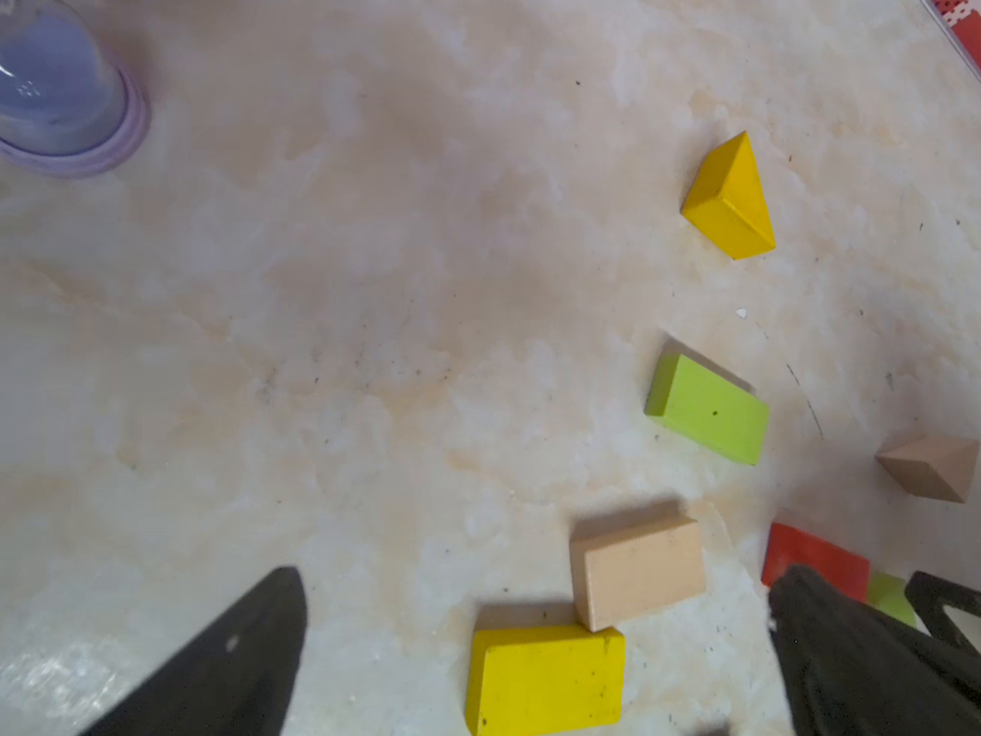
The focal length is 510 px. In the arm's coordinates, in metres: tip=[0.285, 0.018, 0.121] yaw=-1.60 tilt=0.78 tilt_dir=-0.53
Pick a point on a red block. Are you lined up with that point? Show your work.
Red block: at (794, 547)
Going straight down, the gripper lands at: (411, 506)
Offset right in the image ≈ 0.189 m
Offset up in the image ≈ -0.029 m
Image right, in the arm's axes = (cos(yaw), sin(yaw)) = (cos(-1.60), sin(-1.60)) = (-0.029, -1.000)
Image up, in the arm's axes = (-sin(yaw), cos(yaw)) = (1.000, -0.029)
Move = offset right × image right + offset up × image up = 0.189 × (-0.029, -1.000) + (-0.029) × (1.000, -0.029) = (-0.034, -0.188) m
Goal = tip + move = (0.285, 0.018) + (-0.034, -0.188) = (0.251, -0.170) m
Distance to move = √((-0.034)² + (-0.188)²) = 0.191 m
Lined up (within 0.02 m)? 0.191 ≥ 0.02, so no
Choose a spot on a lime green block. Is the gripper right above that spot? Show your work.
Lime green block: at (704, 409)
Going straight down, the gripper lands at: (411, 506)
Offset right in the image ≈ 0.130 m
Offset up in the image ≈ 0.034 m
Image right, in the arm's axes = (cos(yaw), sin(yaw)) = (cos(-1.60), sin(-1.60)) = (-0.029, -1.000)
Image up, in the arm's axes = (-sin(yaw), cos(yaw)) = (1.000, -0.029)
Move = offset right × image right + offset up × image up = 0.130 × (-0.029, -1.000) + 0.034 × (1.000, -0.029) = (0.030, -0.131) m
Goal = tip + move = (0.285, 0.018) + (0.030, -0.131) = (0.315, -0.113) m
Distance to move = √(0.030² + (-0.131)²) = 0.134 m
Lined up (within 0.02 m)? 0.134 ≥ 0.02, so no
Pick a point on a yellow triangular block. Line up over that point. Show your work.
Yellow triangular block: at (723, 207)
Going straight down, the gripper lands at: (411, 506)
Offset right in the image ≈ 0.136 m
Offset up in the image ≈ 0.123 m
Image right, in the arm's axes = (cos(yaw), sin(yaw)) = (cos(-1.60), sin(-1.60)) = (-0.029, -1.000)
Image up, in the arm's axes = (-sin(yaw), cos(yaw)) = (1.000, -0.029)
Move = offset right × image right + offset up × image up = 0.136 × (-0.029, -1.000) + 0.123 × (1.000, -0.029) = (0.119, -0.140) m
Goal = tip + move = (0.285, 0.018) + (0.119, -0.140) = (0.404, -0.122) m
Distance to move = √(0.119² + (-0.140)²) = 0.184 m
Lined up before moving (within 0.02 m)? 0.184 ≥ 0.02, so no
